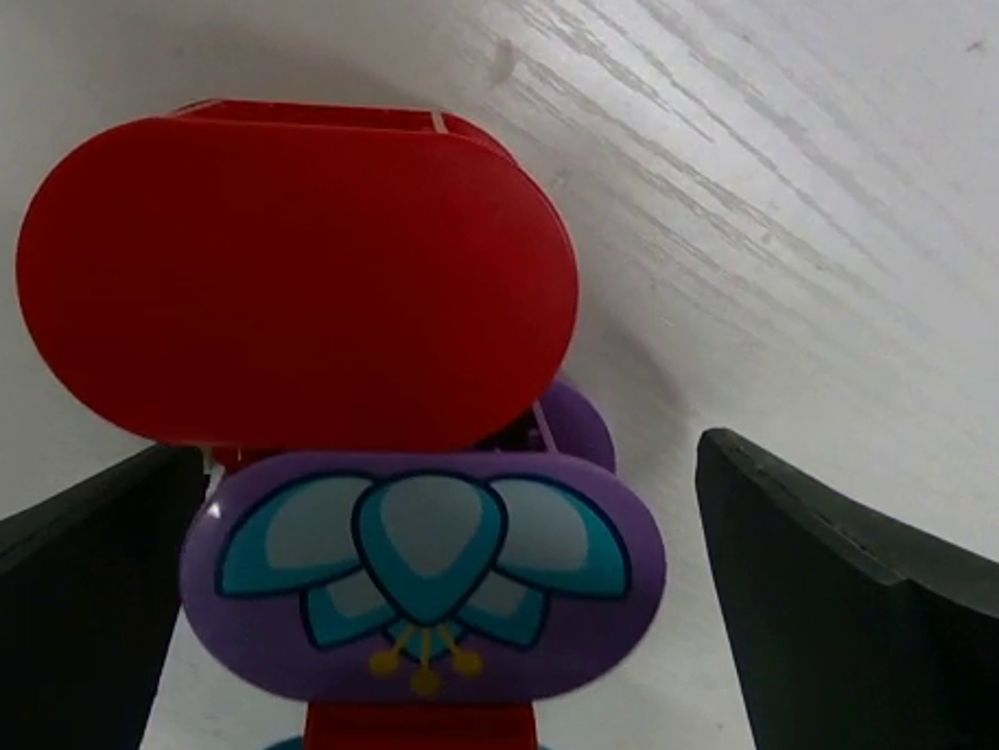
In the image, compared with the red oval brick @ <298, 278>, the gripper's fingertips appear lower.
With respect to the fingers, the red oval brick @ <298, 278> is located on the left.
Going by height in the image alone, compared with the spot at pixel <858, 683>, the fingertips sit higher.
